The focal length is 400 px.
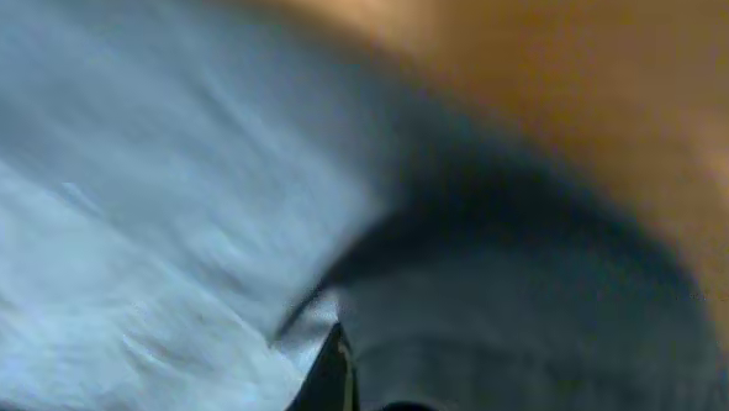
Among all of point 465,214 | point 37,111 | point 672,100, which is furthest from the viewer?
point 37,111

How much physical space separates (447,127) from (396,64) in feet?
0.063

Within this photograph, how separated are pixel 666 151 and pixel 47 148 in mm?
186

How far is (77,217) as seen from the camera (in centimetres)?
15.0

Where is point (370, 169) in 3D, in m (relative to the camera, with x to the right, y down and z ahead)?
(0.002, -0.010, 0.107)

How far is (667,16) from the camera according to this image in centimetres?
7.5

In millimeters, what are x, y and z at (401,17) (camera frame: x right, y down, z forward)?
(8, -42, 89)

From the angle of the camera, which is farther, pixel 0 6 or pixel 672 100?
pixel 0 6

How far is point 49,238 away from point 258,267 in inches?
3.81

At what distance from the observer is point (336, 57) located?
3.83 inches

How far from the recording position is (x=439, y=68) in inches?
3.60

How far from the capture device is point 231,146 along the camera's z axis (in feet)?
0.385

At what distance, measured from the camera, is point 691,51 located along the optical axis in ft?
0.251

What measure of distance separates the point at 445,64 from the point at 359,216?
46 mm

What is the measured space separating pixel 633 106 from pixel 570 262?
1.56 inches

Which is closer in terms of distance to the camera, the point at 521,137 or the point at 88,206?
the point at 521,137

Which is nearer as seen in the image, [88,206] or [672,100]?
[672,100]

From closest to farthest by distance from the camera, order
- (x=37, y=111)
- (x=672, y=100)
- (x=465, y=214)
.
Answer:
(x=672, y=100) < (x=465, y=214) < (x=37, y=111)

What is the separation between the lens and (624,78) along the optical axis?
82 millimetres

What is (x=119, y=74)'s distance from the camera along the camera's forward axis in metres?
0.118

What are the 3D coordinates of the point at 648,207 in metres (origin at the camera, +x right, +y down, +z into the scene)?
(0.064, 0.001, 0.091)

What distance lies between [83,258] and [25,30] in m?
0.085

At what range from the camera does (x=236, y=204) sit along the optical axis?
0.412 feet
